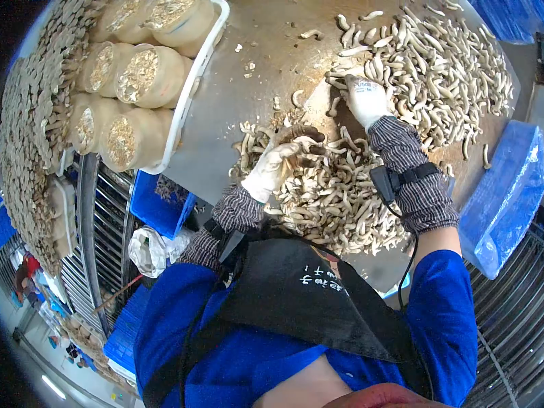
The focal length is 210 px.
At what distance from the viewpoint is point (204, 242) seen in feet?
1.218

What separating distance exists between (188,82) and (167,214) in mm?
1188

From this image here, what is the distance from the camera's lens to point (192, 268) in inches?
12.85

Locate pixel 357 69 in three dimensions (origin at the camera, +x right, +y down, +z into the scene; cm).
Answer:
(19.8, -32.9, 39.7)

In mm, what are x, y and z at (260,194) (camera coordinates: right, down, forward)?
(-23, -18, 400)

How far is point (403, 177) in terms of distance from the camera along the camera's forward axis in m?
0.305

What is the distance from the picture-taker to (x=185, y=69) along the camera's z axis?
0.338 meters

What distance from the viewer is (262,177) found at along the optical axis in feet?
1.236

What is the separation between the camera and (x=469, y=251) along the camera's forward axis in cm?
47.2

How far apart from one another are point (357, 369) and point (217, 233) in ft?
1.041

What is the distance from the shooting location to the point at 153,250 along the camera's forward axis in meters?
1.102

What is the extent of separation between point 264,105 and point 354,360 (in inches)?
19.83

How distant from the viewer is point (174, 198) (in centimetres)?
138.6

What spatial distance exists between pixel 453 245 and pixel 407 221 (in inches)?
3.80

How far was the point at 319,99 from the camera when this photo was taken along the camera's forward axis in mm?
439

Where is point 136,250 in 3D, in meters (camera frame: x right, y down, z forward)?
(-0.902, 0.296, 1.130)
